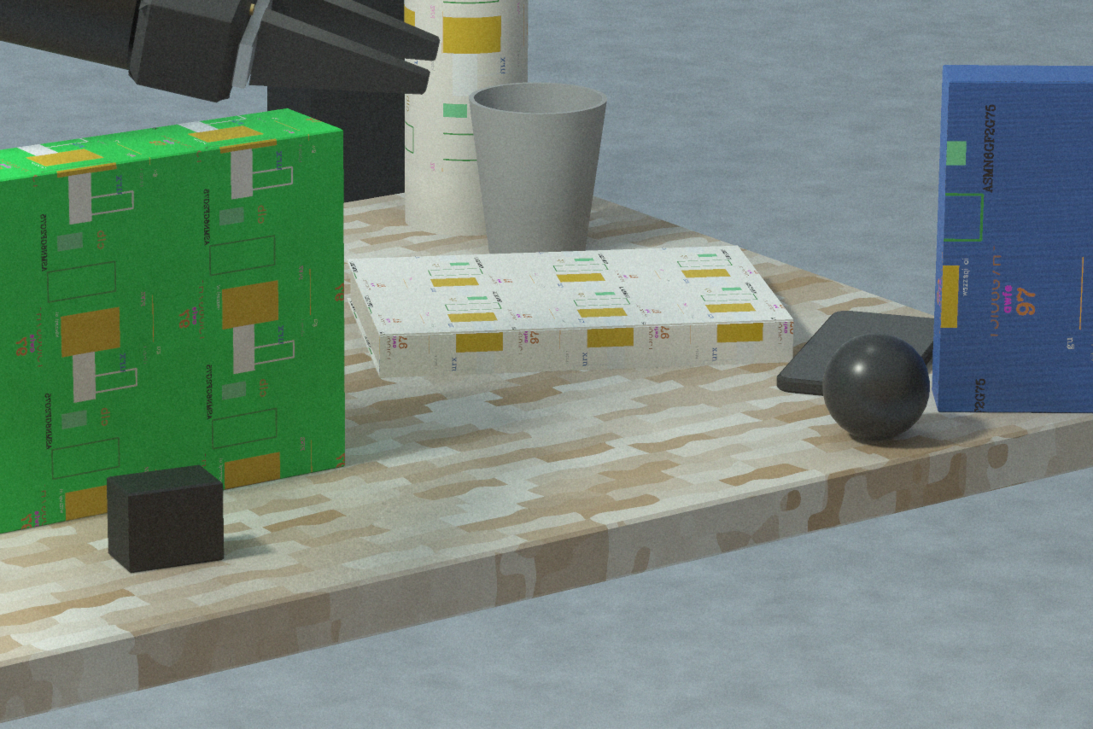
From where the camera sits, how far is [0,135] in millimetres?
6129

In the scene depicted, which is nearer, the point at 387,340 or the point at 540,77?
the point at 387,340

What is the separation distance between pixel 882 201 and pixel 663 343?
3.350 metres

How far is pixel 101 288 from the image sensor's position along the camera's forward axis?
2214mm

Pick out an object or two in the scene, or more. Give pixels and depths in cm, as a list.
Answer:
- block [165,518]: 216.1 cm
- cup [537,163]: 267.7 cm

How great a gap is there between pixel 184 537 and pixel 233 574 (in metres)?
0.031

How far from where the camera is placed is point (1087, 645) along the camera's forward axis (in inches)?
166.67

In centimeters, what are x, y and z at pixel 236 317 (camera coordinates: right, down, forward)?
(-15.6, -2.4, 226.3)

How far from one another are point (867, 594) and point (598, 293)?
6.085 feet

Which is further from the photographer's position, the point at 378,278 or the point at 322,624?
the point at 378,278

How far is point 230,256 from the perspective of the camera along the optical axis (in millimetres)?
2252

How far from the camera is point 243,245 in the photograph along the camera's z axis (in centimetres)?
225.5

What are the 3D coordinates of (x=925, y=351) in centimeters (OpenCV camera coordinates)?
(21.1, -0.7, 250.5)

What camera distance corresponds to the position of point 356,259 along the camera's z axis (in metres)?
2.619

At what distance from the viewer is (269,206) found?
88.89 inches

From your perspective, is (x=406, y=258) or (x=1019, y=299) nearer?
(x=1019, y=299)

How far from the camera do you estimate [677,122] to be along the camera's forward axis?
6229mm

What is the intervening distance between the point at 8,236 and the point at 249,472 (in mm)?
196
